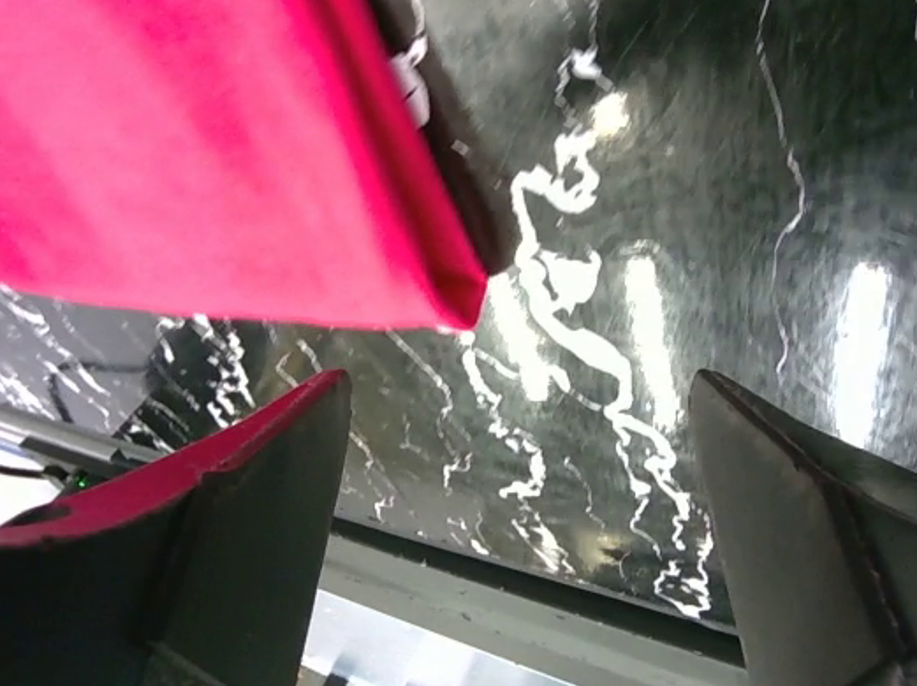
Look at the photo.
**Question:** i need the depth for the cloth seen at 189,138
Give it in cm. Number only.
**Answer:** 16.4

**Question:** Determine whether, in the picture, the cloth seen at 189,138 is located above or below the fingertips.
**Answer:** above

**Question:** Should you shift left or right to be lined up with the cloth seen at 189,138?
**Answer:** left

